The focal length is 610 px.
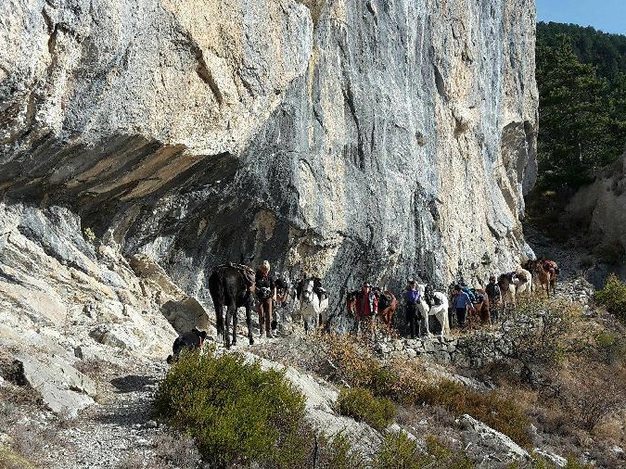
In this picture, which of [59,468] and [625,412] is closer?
[59,468]

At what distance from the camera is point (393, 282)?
1830 cm

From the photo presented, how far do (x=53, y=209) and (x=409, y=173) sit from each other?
35.3ft

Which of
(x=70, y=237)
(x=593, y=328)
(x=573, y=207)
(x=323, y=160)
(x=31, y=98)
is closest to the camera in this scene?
(x=31, y=98)

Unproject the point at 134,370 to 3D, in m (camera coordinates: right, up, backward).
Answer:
(-2.63, -2.00, -8.92)

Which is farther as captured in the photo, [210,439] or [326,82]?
[326,82]

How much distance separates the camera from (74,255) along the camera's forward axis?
442 inches

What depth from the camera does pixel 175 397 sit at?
6984mm

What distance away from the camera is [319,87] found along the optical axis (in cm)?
1547

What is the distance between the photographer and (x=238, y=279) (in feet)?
36.4

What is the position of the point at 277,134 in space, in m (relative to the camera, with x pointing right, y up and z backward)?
(-0.81, 2.30, -13.97)

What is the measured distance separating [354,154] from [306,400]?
31.1ft

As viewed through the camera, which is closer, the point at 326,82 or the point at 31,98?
the point at 31,98

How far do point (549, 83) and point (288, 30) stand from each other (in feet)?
101

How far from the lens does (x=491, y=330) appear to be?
17.1 meters

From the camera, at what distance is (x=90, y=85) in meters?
9.60

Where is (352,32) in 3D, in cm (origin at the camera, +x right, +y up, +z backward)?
(112, 565, -1698)

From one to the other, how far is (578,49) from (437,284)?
6285 cm

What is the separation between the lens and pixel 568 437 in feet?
43.0

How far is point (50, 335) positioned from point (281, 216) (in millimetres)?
6904

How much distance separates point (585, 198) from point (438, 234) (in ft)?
60.8

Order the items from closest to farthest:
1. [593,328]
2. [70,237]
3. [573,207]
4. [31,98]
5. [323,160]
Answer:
[31,98]
[70,237]
[323,160]
[593,328]
[573,207]

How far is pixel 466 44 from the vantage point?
23.9 metres
